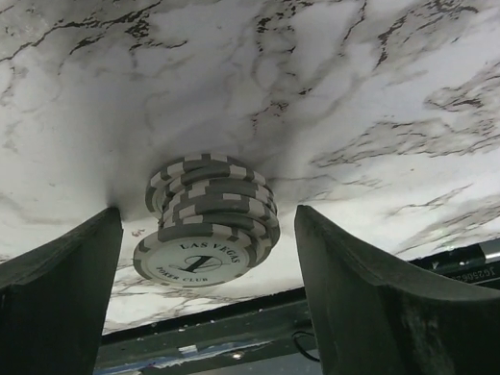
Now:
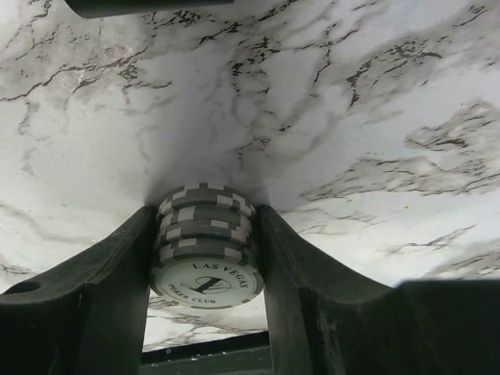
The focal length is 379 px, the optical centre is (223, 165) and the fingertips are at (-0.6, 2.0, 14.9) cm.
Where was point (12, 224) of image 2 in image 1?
out of view
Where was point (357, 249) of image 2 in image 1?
[358, 213]
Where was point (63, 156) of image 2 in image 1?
[55, 129]
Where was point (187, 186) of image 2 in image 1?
[188, 157]
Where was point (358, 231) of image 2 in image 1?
[362, 195]
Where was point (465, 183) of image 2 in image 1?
[472, 143]
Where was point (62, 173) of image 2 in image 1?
[52, 149]
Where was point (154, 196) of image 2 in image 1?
[153, 169]
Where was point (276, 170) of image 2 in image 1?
[289, 137]
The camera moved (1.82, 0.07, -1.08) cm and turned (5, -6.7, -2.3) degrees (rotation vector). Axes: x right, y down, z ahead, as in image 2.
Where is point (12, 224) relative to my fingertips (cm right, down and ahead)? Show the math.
In image 1: out of view, so can't triangulate
Depth by eye ~ 16.0 cm
Right of the camera = (x - centre x) * depth / focal length = (12 - 223) * 16.0 / 379 = -8.9 cm
Down from the camera = (y - centre y) * depth / focal length = (224 - 165) * 16.0 / 379 = 2.5 cm
From the fingertips = (right, down, depth) - fingertips = (-8.9, 2.5, 16.0) - (-0.6, 2.0, 14.9) = (-8.3, 0.5, 1.1) cm
Would the fingertips close on that exact spot? no
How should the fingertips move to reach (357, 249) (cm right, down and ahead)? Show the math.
In image 1: (358, 213)
Lens distortion: small
Corrected for the turn = (358, 213) rotated by (-5, 6.7, 2.3) degrees = (410, 257)
Shift in x = 410 - 357 = 53 px
Pixels from centre = 410 - 223 = 187 px
Depth = (focal length * move right - pixels from centre * move ahead) / shift = (379 * 1.82 - 187 * (-1.08)) / 53 = (689.78 - (-201.96)) / 53 = 891.74 / 53 = 16.8 cm
Right of the camera = (x - centre x) * depth / focal length = (357 - 223) * 16.8 / 379 = 5.9 cm
Down from the camera = (y - centre y) * depth / focal length = (249 - 165) * 16.8 / 379 = 3.7 cm
From the fingertips = (right, down, depth) - fingertips = (5.9, 3.7, 16.8) - (-0.6, 2.0, 14.9) = (6.5, 1.7, 1.9) cm
Would the fingertips close on that exact spot? no
